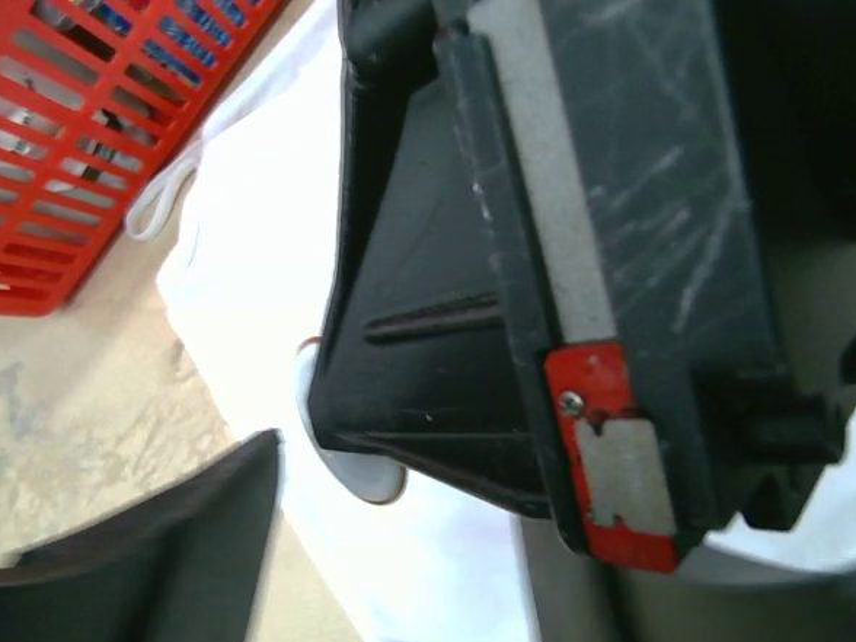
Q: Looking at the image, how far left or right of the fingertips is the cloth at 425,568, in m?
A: Right by 0.008 meters.
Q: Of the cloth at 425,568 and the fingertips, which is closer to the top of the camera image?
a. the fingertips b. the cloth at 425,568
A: a
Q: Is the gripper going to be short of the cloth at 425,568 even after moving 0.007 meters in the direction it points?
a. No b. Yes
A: b
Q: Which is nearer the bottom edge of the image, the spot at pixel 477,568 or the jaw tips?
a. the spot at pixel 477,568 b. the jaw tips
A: a
